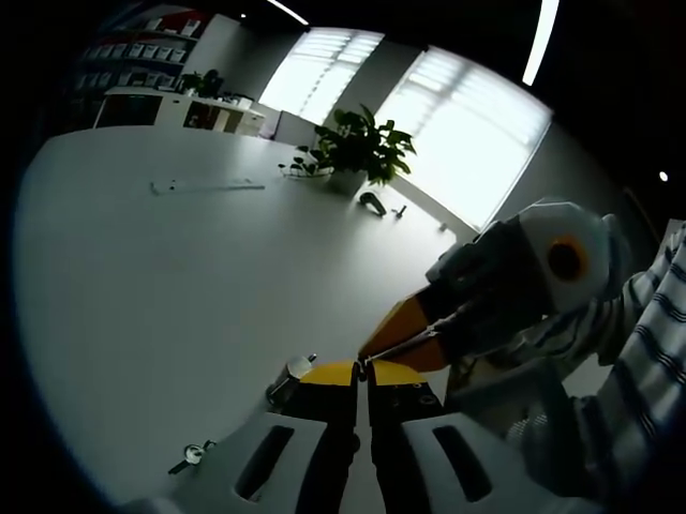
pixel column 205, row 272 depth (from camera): 23.7 cm
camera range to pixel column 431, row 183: 230.7 cm
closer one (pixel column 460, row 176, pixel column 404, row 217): pixel column 404, row 217
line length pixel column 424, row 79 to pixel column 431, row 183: 134.8 cm
